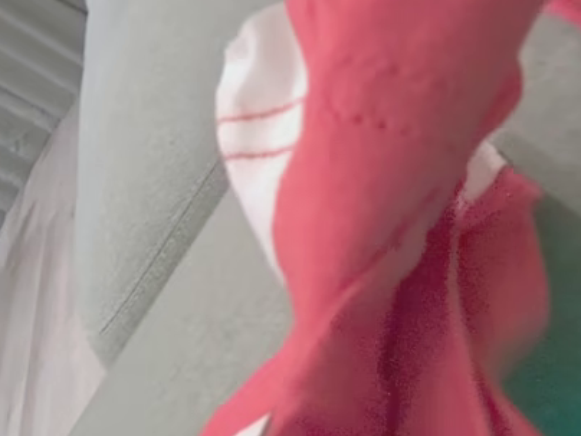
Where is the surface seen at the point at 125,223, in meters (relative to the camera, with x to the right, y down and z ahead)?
(-0.116, 0.005, 0.527)

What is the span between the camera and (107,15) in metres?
0.915

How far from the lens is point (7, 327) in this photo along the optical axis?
252.1cm

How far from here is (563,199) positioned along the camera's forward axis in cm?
13.3

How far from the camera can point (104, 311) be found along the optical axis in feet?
1.742

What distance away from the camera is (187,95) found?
0.511 meters

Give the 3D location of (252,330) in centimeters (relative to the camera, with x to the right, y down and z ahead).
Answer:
(-1.1, 3.4, 21.6)

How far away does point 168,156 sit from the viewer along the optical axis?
1.670 ft

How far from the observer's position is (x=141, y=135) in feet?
1.816

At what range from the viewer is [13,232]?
3.305m

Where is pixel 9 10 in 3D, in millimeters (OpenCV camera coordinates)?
(-1252, -930, 3384)

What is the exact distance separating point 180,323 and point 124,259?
254 millimetres

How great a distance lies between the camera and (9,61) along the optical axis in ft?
11.438
